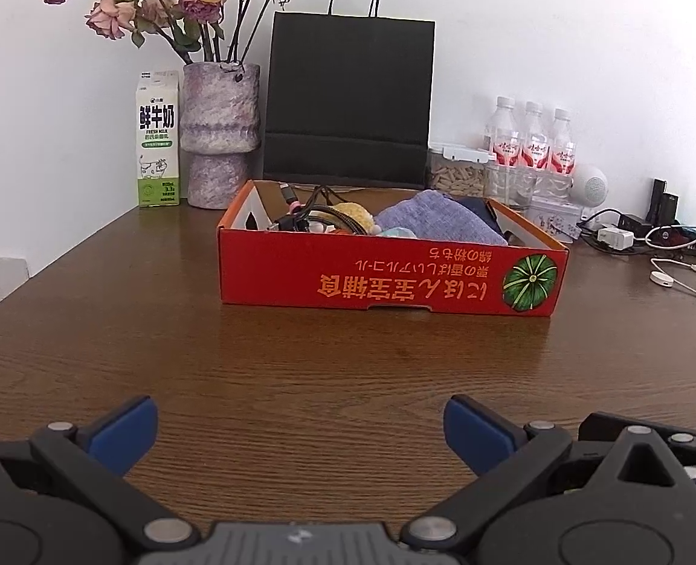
Where along the depth axis is the point at (599, 71), counting from the camera in millimeters? No need to be exact. Just the number.
729
What's the as-the-crow-flies distance from the point at (472, 125) to the point at (598, 2) in millimeters? No need to be exact. Just the number.
407
depth from camera for the point at (420, 157)
(Unit: millimeters) No need to be exact. Just the number.
679
From the camera, how far is the desk at pixel (305, 366) in millimeters? No need to be exact. Just the number.
315
Figure out whether the point at (121, 455) or the purple cloth at pixel (431, 221) is nearer the camera.
point at (121, 455)
